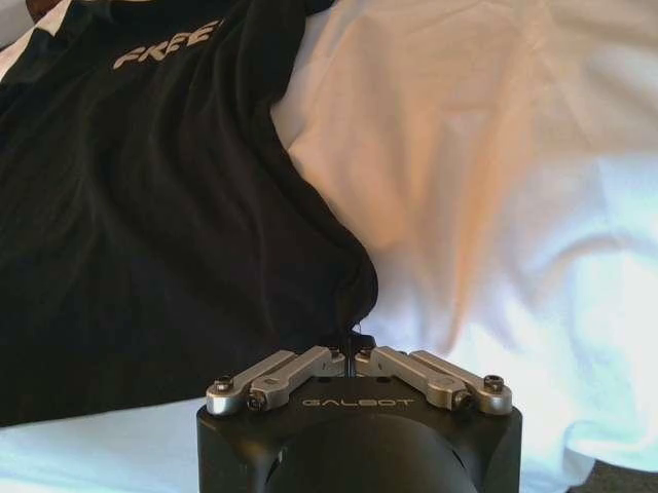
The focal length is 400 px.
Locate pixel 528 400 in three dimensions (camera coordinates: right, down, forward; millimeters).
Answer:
(114, 85, 223)

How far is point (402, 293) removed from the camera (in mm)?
237

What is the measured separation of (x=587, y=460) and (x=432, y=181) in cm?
21.7

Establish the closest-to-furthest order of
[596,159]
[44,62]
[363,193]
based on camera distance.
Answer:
[596,159]
[363,193]
[44,62]

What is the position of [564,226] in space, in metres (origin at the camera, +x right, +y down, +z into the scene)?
(0.129, -0.012, 0.215)

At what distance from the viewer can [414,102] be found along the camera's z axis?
0.29 meters

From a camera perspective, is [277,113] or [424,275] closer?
[424,275]

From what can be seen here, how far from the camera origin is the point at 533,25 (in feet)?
0.93

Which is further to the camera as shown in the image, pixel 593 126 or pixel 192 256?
pixel 192 256

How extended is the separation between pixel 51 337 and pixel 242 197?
170 mm

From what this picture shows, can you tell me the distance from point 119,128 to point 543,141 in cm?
37.2

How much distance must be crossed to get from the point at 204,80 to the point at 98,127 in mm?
121

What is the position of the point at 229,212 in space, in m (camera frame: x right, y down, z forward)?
(-0.068, -0.026, 0.289)

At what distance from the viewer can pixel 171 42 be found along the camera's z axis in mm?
501

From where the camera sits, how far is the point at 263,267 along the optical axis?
25.0cm

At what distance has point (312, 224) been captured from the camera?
0.26 m

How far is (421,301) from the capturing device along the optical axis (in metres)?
0.23

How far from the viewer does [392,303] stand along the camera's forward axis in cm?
23.6

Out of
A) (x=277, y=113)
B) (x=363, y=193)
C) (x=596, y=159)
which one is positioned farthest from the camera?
(x=277, y=113)

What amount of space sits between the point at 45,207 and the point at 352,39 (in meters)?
0.32

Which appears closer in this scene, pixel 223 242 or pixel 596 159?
pixel 596 159

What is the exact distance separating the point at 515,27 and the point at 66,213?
1.278 ft

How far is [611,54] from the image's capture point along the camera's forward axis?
234 mm
